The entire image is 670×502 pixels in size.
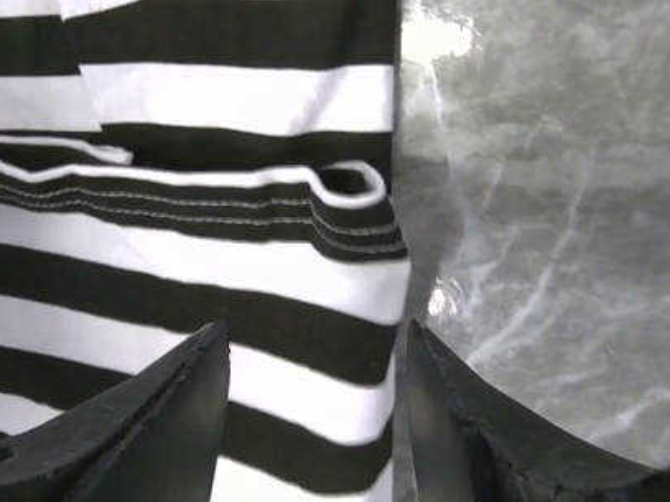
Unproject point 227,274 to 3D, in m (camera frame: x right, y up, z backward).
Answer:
(-0.034, -0.007, -0.205)

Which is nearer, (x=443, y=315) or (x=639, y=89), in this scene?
(x=639, y=89)

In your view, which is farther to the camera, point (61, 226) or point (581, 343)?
point (61, 226)

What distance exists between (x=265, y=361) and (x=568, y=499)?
6.59 inches

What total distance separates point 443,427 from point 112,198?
0.151 meters

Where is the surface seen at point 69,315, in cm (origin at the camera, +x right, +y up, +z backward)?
(-9.7, -2.3, -23.6)

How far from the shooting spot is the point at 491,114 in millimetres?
184

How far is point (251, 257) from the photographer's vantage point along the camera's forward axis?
199 millimetres

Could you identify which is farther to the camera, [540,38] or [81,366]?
[81,366]

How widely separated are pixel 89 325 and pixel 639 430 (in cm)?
18.8

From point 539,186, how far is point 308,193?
0.066 metres

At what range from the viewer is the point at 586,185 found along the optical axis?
0.180m

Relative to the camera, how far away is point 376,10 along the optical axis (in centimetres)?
17.8

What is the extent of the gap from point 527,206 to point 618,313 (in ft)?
0.135

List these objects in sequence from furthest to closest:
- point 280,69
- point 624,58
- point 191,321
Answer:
point 191,321 → point 280,69 → point 624,58

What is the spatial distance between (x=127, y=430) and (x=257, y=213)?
111mm

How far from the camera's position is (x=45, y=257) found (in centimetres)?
23.3

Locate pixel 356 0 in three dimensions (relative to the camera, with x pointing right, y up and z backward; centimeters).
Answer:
(0.6, 6.8, -17.6)

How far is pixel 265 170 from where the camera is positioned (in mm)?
193

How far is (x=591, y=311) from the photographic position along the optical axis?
19.0 centimetres

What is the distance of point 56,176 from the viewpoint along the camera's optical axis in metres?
0.212

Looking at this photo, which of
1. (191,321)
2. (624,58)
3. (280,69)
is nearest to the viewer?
(624,58)

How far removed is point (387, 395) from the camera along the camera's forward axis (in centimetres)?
19.0
